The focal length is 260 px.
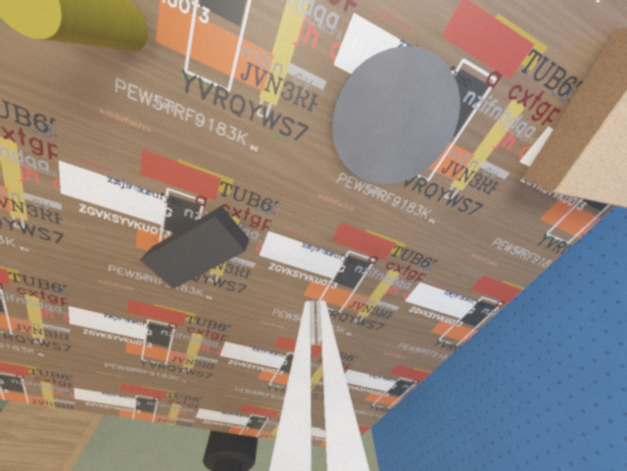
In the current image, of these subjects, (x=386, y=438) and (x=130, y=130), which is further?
(x=386, y=438)

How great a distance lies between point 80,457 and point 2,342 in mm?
2442

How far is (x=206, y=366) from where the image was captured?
339mm

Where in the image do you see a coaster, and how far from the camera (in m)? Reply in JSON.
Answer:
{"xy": [396, 115], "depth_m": 0.187}

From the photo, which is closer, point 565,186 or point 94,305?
point 565,186

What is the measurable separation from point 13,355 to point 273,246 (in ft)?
1.172

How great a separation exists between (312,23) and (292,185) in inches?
4.18

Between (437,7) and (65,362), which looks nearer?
(437,7)

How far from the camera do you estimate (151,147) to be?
197mm

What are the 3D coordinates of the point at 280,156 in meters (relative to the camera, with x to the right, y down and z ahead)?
(-0.025, -0.061, 0.203)

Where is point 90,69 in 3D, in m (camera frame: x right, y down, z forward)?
(-0.144, -0.107, 0.170)

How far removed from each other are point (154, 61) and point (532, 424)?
49.8 cm

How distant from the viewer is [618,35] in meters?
0.166

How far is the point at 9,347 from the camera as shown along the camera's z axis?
308 mm

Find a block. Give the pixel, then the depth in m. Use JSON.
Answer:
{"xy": [196, 248], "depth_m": 0.221}

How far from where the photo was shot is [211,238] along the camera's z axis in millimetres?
216

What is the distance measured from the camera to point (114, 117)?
18.5 centimetres

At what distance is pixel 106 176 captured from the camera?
207mm

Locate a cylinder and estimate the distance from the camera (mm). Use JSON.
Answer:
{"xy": [78, 22], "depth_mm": 113}

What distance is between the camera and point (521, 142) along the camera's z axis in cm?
20.4
